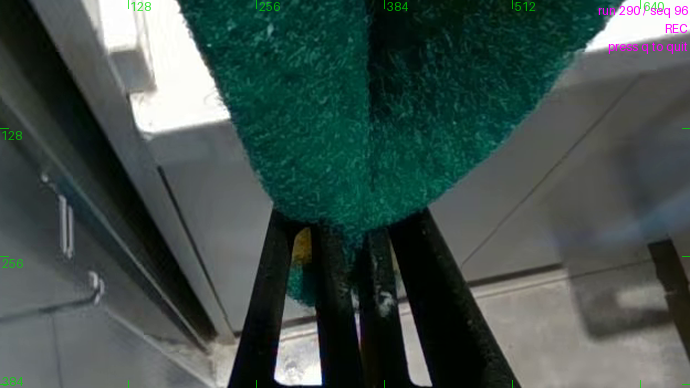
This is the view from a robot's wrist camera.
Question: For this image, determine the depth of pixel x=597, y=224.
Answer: 93.6 cm.

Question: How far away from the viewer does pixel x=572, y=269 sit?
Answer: It's 123.7 cm away.

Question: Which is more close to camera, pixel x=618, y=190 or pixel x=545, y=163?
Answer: Looks like pixel x=545, y=163.

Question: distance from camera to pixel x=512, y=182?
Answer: Somewhere near 68.2 cm.

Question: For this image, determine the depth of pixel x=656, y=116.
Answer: Depth: 62.1 cm.

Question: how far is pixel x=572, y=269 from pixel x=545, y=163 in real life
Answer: About 62.8 cm apart.

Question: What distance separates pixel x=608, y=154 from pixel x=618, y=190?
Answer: Around 14.5 cm, point to point.

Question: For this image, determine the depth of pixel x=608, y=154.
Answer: It's about 68.7 cm away.

